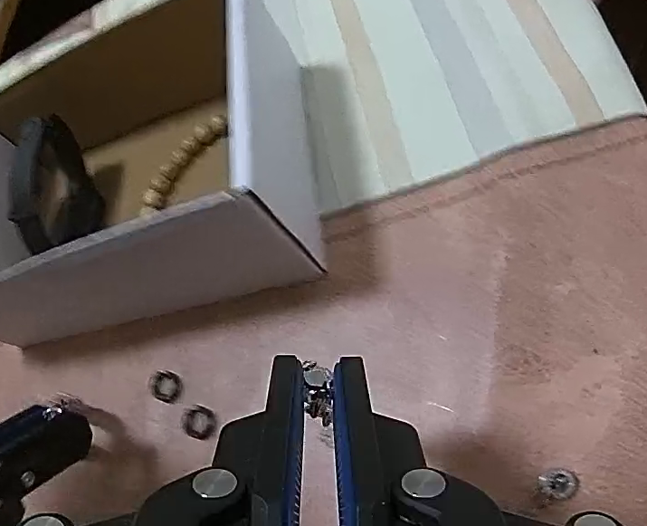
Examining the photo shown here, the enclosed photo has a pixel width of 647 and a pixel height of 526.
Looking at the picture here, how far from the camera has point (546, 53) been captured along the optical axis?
22.2 cm

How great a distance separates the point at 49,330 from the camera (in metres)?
0.246

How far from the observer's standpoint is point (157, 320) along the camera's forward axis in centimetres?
24.1

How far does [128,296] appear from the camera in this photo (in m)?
0.217

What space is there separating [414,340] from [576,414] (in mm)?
64

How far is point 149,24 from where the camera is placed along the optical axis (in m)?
0.232

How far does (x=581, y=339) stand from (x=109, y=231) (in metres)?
0.163

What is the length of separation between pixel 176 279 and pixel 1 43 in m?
0.674

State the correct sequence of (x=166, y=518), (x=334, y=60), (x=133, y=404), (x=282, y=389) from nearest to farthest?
(x=166, y=518), (x=282, y=389), (x=133, y=404), (x=334, y=60)

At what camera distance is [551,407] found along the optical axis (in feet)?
0.565

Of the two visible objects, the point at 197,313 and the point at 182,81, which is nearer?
the point at 197,313

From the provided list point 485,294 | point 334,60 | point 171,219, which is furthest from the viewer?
point 334,60

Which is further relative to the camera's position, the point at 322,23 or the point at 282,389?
the point at 322,23

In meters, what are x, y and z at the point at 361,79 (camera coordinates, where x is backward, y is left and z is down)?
(-0.252, -0.018, -0.086)

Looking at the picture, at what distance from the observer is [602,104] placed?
0.671ft

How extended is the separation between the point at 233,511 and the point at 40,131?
233 mm

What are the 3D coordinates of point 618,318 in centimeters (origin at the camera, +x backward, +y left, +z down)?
(-17.4, -10.2, 2.0)

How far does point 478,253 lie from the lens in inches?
7.94

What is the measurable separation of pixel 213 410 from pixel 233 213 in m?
0.088

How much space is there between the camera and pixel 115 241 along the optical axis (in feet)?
0.577

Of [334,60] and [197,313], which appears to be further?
[334,60]

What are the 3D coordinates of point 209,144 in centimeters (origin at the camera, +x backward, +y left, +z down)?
(-26.8, 5.6, -5.8)

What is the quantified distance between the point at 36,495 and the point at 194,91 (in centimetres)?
21.9
